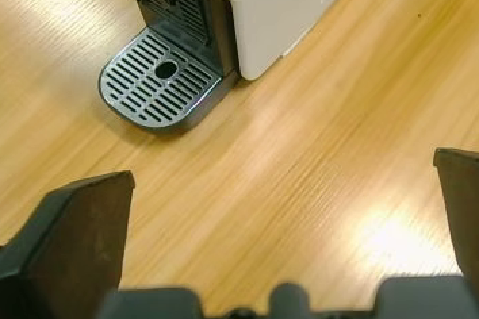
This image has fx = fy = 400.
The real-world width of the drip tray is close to 3 inches.
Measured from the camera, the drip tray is 13 inches away.
